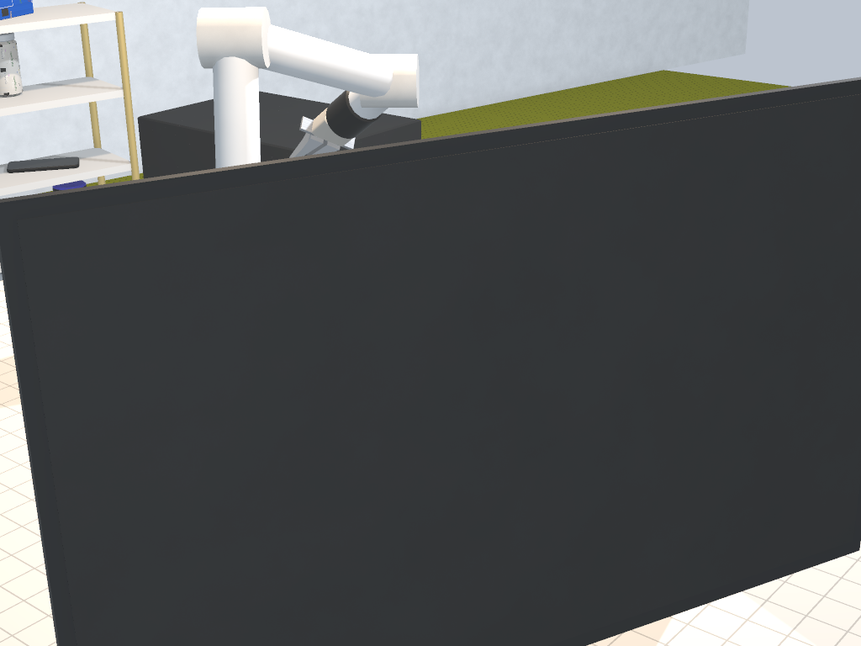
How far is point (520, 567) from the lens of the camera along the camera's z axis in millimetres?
819

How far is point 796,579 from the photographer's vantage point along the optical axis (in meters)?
1.137

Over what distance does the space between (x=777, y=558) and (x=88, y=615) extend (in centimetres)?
49.6

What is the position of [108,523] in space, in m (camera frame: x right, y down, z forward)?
(-0.167, 0.104, 0.673)

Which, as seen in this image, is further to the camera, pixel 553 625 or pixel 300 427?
pixel 553 625

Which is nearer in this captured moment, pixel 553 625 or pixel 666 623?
pixel 553 625

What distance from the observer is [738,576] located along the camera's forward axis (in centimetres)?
92.0

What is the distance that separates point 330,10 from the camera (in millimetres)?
4992

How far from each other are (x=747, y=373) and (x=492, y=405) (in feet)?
0.644

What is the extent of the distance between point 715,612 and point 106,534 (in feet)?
1.966

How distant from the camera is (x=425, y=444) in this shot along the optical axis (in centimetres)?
75.2

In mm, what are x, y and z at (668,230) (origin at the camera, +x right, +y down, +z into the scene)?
(144, -56, 784)

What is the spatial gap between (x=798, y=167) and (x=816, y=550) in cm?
30.1

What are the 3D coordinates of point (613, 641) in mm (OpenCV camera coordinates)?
(149, 260, 1058)

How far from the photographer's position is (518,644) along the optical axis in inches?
33.09

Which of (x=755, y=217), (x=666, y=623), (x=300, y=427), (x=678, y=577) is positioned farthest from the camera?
(x=666, y=623)

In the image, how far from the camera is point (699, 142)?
0.772 meters

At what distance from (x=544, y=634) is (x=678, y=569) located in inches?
4.28

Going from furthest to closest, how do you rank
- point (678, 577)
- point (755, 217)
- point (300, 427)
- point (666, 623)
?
point (666, 623) → point (678, 577) → point (755, 217) → point (300, 427)

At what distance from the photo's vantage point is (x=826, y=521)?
3.101 feet

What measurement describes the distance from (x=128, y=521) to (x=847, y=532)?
1.801ft

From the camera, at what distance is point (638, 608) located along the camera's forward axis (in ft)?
2.894

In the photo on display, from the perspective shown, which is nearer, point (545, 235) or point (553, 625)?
point (545, 235)
